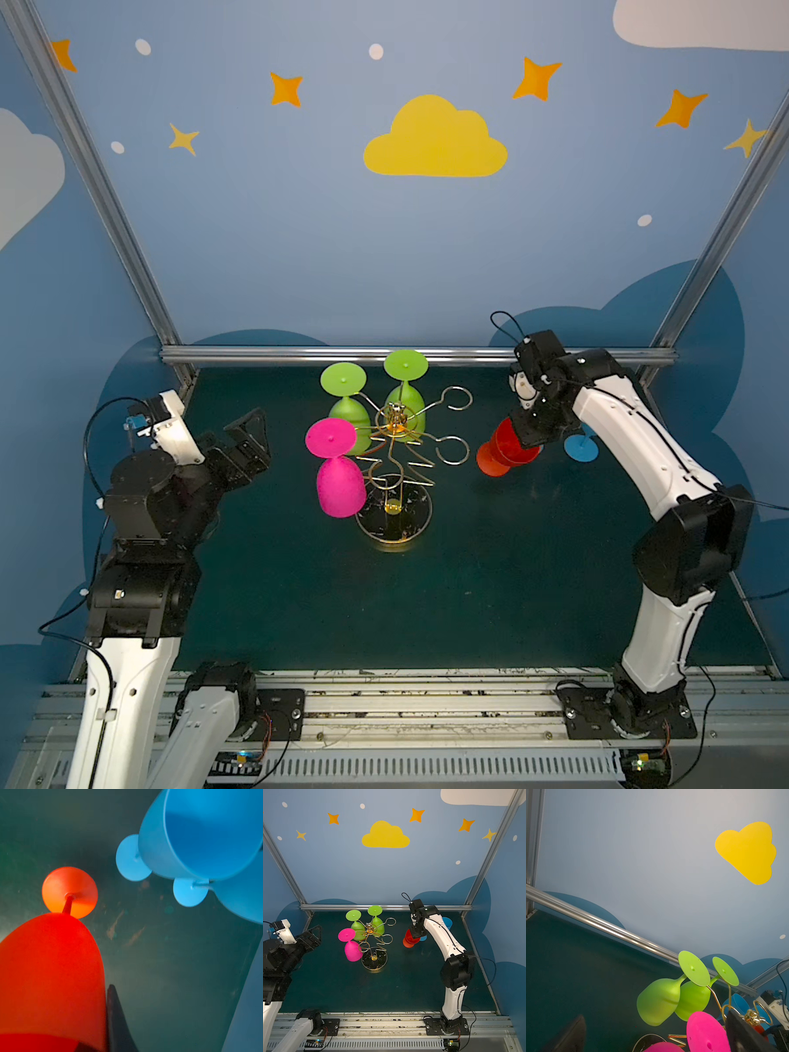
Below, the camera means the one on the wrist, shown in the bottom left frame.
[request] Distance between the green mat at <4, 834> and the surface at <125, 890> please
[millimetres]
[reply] ~216 mm
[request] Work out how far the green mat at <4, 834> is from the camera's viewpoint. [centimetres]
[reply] Approximately 18.9 cm.
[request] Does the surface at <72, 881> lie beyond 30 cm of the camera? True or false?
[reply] False
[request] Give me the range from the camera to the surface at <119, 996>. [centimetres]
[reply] Somewhere near 31.6 cm.
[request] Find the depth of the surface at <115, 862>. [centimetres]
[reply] Estimated at 25.5 cm.
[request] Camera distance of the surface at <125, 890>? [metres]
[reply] I'd say 0.272 m.
